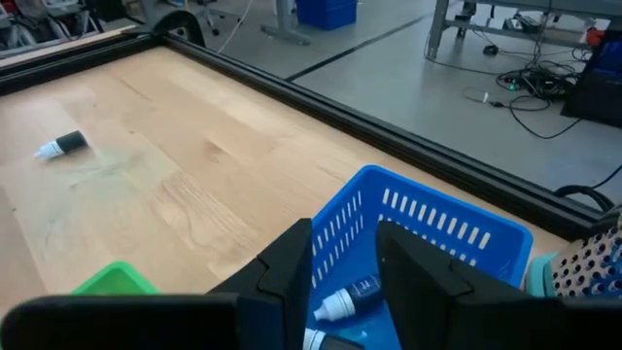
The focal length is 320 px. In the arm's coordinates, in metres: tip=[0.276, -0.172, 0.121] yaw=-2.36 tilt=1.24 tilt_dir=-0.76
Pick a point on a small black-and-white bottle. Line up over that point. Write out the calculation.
Small black-and-white bottle: pixel (60, 146)
Where the gripper would land: below the picture
Offset right in the picture ≈ -0.301 m
Offset up in the picture ≈ 0.217 m
Picture right, in the arm's axes = (cos(yaw), sin(yaw)) = (cos(-2.36), sin(-2.36)) = (-0.710, -0.704)
Picture up, in the arm's axes = (-sin(yaw), cos(yaw)) = (0.704, -0.710)
Move = offset right · picture right + offset up · picture up = -0.301 · (-0.710, -0.704) + 0.217 · (0.704, -0.710) = (0.366, 0.058) m
Goal = tip + move = (0.276, -0.172) + (0.366, 0.058) = (0.642, -0.114) m
Length of the move = √(0.366² + 0.058²) = 0.371 m
Lined up to begin with (within 0.02 m)? 0.371 ≥ 0.02, so no
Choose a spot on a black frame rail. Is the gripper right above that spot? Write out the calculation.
Black frame rail: pixel (321, 103)
Where the gripper would land: below the picture
Offset right in the picture ≈ -0.009 m
Offset up in the picture ≈ 0.285 m
Picture right, in the arm's axes = (cos(yaw), sin(yaw)) = (cos(-2.36), sin(-2.36)) = (-0.710, -0.704)
Picture up, in the arm's axes = (-sin(yaw), cos(yaw)) = (0.704, -0.710)
Move = offset right · picture right + offset up · picture up = -0.009 · (-0.710, -0.704) + 0.285 · (0.704, -0.710) = (0.207, -0.196) m
Goal = tip + move = (0.276, -0.172) + (0.207, -0.196) = (0.483, -0.368) m
Length of the move = √(0.207² + (-0.196)²) = 0.285 m
Lined up (within 0.02 m)? 0.285 ≥ 0.02, so no
